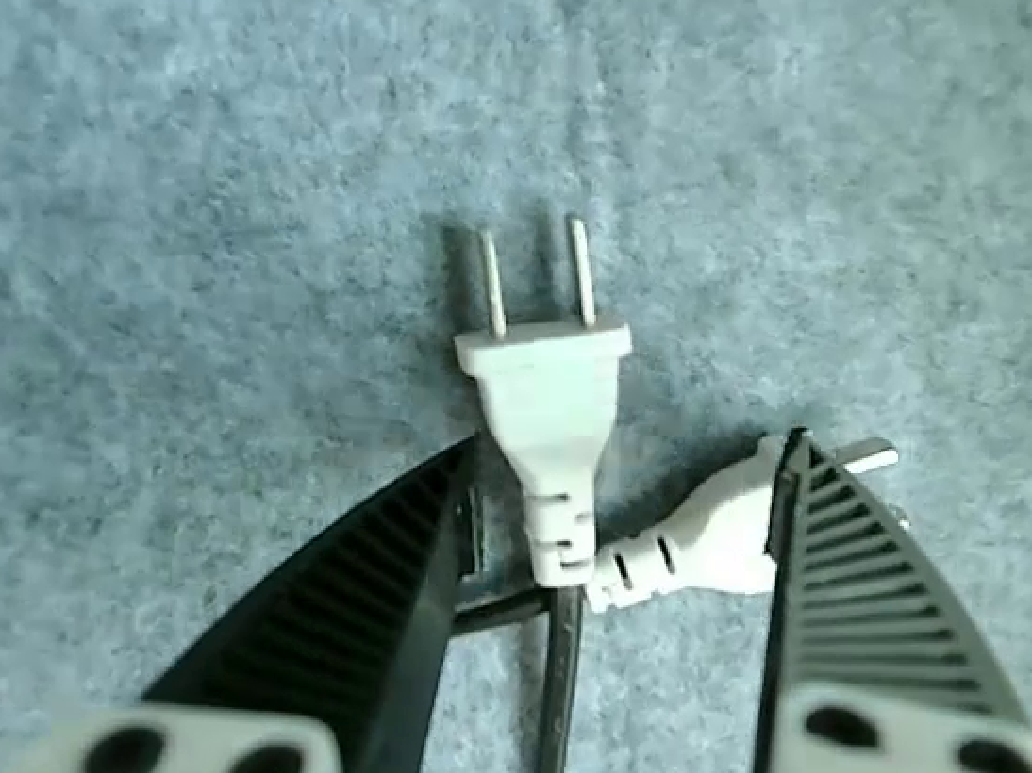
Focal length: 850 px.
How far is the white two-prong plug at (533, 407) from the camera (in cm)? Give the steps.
Real span: about 1.9 cm
Edge pixels: (487, 424), (617, 379)
Span in the image = sqrt((617 - 487)^2 + (424 - 379)^2) = 138 px
Distance from the camera = focal length * real span / span in the image = 850 * 1.9 / 138 = 11.7 cm
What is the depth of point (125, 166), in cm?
11.0
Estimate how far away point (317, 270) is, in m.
0.118
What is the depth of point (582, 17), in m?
0.116
